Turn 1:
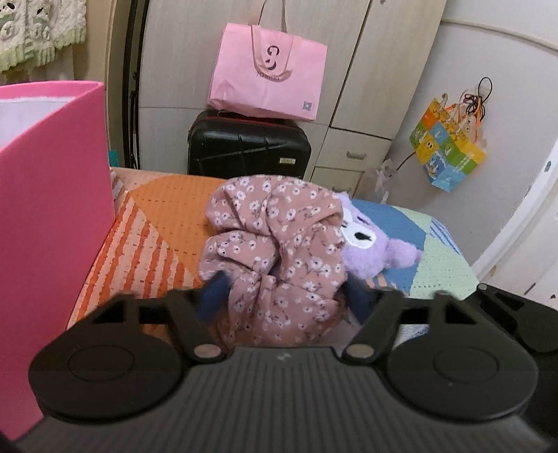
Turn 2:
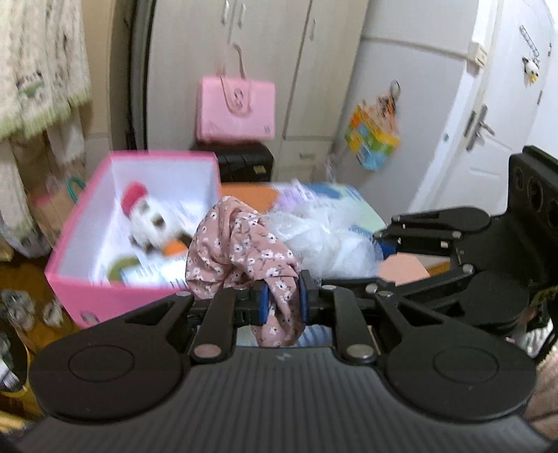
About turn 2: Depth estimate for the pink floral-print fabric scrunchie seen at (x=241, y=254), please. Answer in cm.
Approx. 14.2 cm.

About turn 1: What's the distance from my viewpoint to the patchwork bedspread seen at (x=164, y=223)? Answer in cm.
Approx. 19.1 cm.

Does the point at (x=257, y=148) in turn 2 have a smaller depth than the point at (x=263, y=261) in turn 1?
Nope.

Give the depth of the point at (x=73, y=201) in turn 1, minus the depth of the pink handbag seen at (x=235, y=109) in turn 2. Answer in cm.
-87.2 cm.

